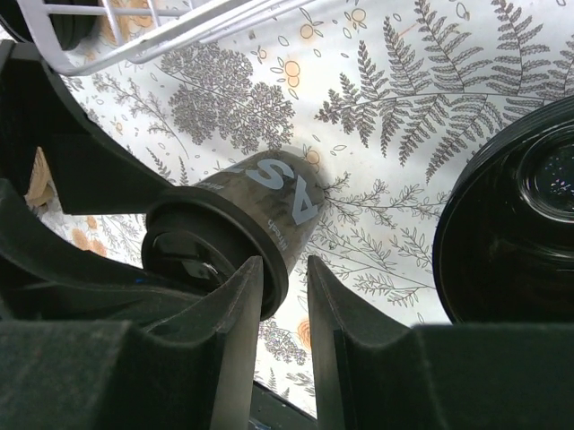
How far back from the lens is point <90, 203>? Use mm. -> Looks like 220 mm.
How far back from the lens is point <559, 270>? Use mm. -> Looks like 148 mm.
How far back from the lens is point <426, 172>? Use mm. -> Looks like 212 mm.
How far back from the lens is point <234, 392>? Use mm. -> Looks like 78 mm.
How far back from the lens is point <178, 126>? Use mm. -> Looks like 304 mm.
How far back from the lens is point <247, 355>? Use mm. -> Looks like 101 mm.
